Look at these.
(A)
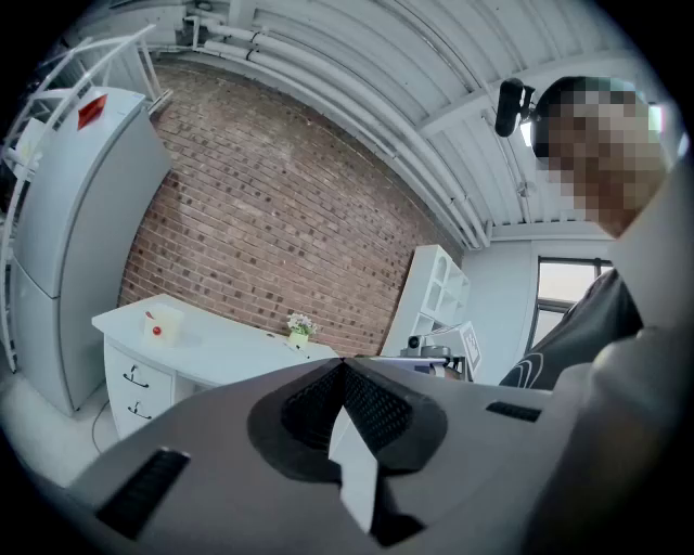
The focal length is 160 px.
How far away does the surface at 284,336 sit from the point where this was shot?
1.048 meters
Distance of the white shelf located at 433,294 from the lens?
1.426 meters
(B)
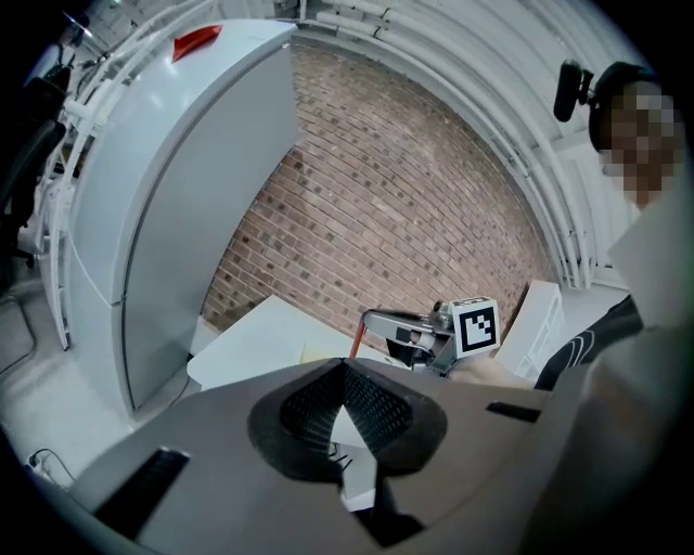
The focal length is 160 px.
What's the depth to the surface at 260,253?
0.775 meters
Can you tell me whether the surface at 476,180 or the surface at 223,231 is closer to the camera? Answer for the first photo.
the surface at 223,231
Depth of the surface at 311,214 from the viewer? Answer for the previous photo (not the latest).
1.132 meters
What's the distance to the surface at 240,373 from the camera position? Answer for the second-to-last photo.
0.481 meters
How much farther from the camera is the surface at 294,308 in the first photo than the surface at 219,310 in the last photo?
0.326 meters
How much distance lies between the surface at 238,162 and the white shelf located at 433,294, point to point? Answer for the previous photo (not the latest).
1.904 meters
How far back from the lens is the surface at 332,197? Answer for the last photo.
0.783 meters
